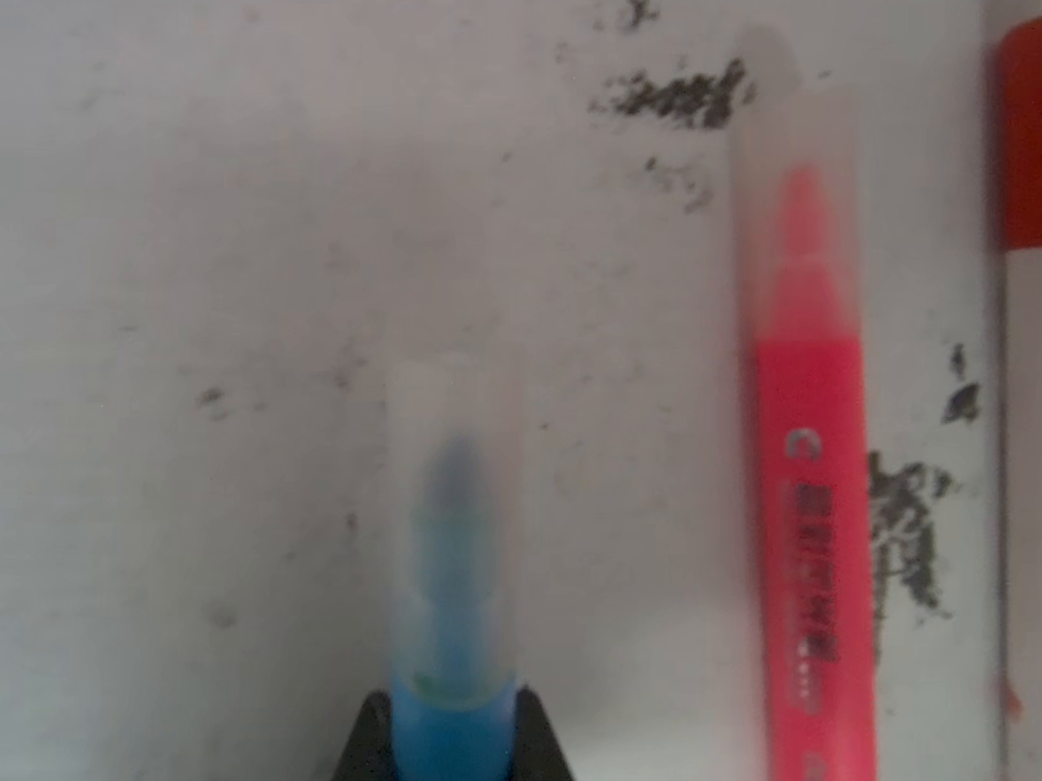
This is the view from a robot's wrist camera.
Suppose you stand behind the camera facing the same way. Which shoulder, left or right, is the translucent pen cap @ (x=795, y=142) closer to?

right

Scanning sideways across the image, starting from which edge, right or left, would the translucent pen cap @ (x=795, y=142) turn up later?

left

